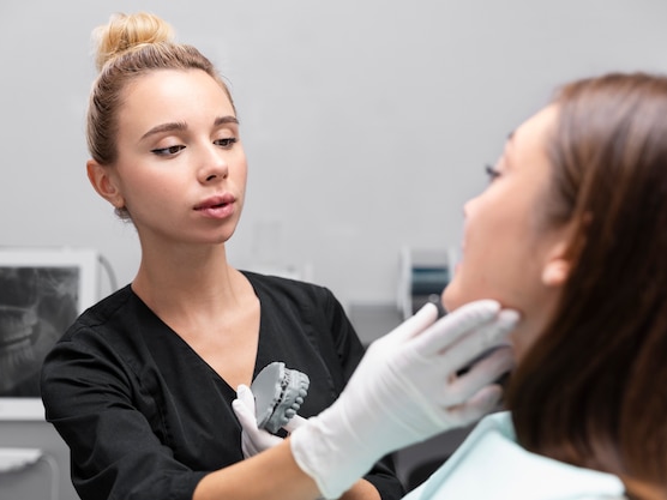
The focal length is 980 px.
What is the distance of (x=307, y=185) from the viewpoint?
3027mm

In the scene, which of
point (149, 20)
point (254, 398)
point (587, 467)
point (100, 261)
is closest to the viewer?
point (587, 467)

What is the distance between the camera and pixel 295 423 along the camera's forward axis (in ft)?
4.37

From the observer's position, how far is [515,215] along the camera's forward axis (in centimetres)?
99

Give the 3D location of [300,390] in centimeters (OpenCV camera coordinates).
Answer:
(-4, 18, 129)

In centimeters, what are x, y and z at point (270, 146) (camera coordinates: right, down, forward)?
(-19, -32, 301)

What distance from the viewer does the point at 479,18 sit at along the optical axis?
3029 mm

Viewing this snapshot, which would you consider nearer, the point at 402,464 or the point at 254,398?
the point at 254,398

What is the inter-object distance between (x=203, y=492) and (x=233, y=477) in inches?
1.8

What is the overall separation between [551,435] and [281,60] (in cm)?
218

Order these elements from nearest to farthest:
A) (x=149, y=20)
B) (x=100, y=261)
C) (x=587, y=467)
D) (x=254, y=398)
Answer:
(x=587, y=467)
(x=254, y=398)
(x=149, y=20)
(x=100, y=261)

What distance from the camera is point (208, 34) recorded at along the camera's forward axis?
297 cm

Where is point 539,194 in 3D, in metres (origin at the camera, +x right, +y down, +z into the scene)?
(0.20, -0.05, 0.97)

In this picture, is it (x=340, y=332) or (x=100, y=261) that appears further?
(x=100, y=261)

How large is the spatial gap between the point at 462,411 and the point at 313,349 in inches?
19.6

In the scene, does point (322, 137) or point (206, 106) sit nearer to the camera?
point (206, 106)

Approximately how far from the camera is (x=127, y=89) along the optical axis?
145cm

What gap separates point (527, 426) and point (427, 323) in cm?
15

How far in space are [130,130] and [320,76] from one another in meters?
1.63

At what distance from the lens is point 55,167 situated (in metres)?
2.94

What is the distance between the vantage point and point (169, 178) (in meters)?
1.39

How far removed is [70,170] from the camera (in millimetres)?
2942

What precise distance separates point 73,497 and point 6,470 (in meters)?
0.19
